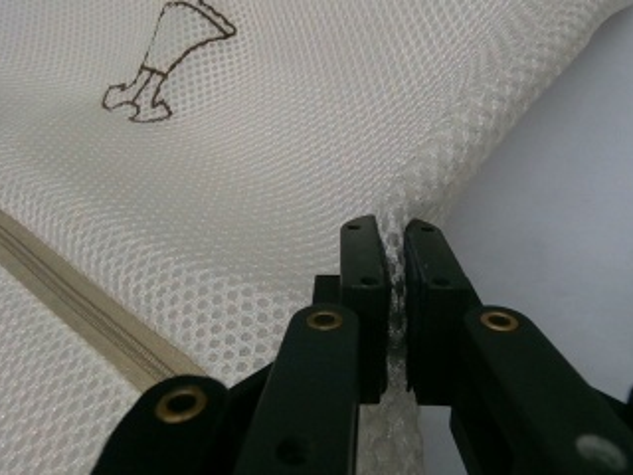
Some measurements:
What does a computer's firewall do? It monitors network traffic and blocks connections that its rules don't allow.
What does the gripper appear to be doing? It appears to be pinching a fold at the edge of the white item, perhaps to lift, move or fold it.
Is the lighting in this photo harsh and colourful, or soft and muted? The lighting is soft and muted, with a slightly dim, greyish look.
the depth at the zipper seen at [50, 287]? ~15.7cm
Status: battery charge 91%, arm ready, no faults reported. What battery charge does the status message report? 91%
Answer this for the image: the point at [268, 276] closer to the camera than the point at [145, 48]? yep
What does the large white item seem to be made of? It seems to be made of a woven mesh fabric, probably synthetic.
